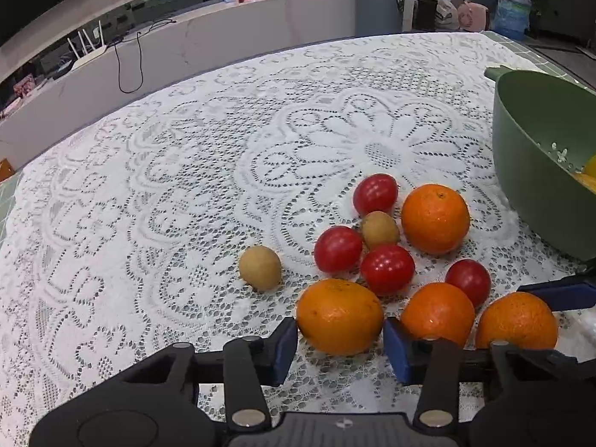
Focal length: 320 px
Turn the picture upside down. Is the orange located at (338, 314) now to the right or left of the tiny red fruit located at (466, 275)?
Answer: right
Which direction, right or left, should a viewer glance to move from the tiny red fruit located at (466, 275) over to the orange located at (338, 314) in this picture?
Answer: left
